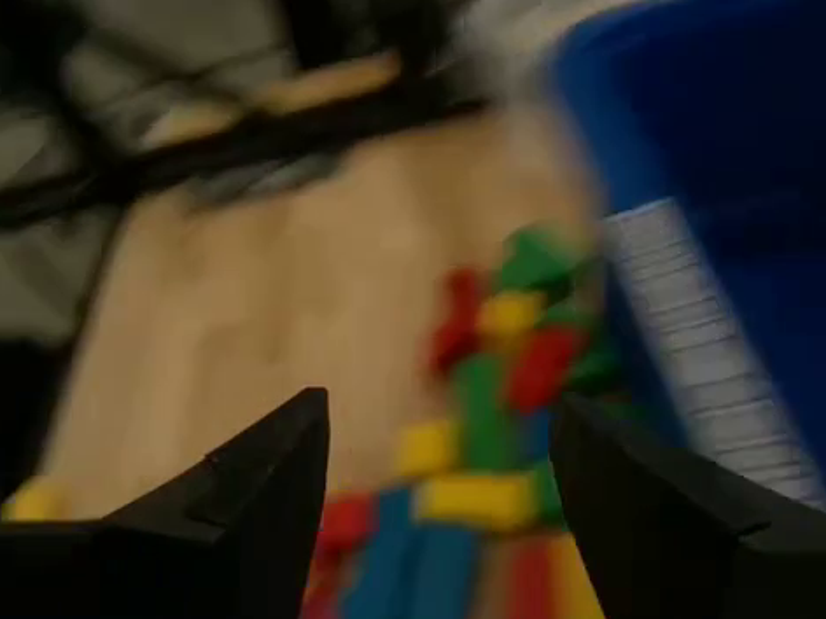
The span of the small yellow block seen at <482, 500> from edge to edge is 1.2 inches.
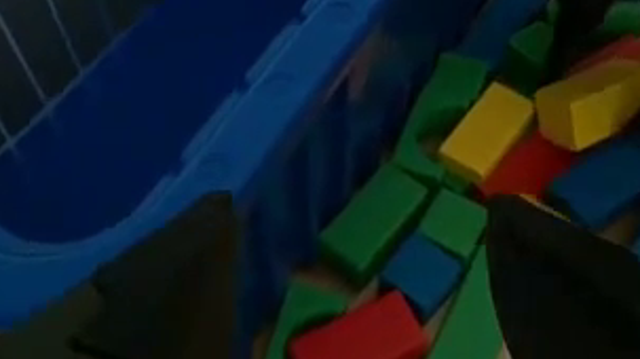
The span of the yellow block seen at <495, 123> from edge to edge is 1.2 inches.
